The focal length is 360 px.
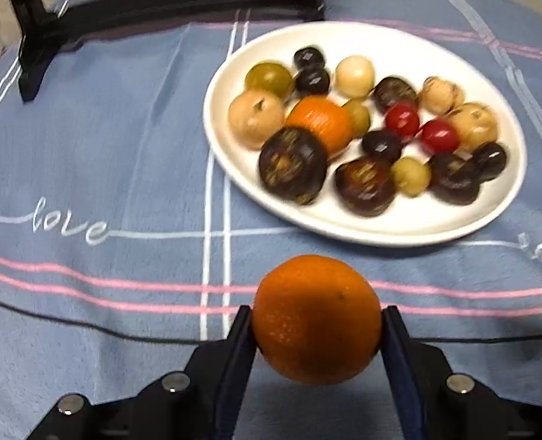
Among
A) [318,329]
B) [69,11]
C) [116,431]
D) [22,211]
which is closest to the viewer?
[116,431]

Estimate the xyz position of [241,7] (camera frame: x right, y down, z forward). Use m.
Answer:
(-0.040, -0.241, 0.363)

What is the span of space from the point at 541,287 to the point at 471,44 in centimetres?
30.3

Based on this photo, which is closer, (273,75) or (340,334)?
(340,334)

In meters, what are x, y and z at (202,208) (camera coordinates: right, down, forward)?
(-0.047, -0.008, 0.247)

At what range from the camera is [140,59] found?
345 mm

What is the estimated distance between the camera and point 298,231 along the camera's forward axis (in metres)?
0.236

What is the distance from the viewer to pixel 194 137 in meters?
0.278

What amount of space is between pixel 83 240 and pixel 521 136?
0.345 meters

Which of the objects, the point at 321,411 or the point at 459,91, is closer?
the point at 321,411

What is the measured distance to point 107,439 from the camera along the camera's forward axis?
0.069 meters

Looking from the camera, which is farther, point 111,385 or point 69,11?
point 69,11

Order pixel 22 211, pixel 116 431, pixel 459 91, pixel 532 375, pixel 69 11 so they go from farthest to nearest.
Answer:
pixel 69 11
pixel 459 91
pixel 22 211
pixel 532 375
pixel 116 431

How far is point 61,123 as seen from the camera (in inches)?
11.76

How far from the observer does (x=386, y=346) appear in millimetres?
107

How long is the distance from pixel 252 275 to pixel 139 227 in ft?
0.283

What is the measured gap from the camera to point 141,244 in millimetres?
234

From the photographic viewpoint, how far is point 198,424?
70 mm

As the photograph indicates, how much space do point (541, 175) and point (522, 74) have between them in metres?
0.159

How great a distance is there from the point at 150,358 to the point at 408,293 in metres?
0.162

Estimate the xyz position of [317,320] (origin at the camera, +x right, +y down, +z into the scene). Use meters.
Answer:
(0.013, 0.029, 0.103)

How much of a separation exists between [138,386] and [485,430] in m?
0.184

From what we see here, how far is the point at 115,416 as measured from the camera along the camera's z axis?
7.5 centimetres
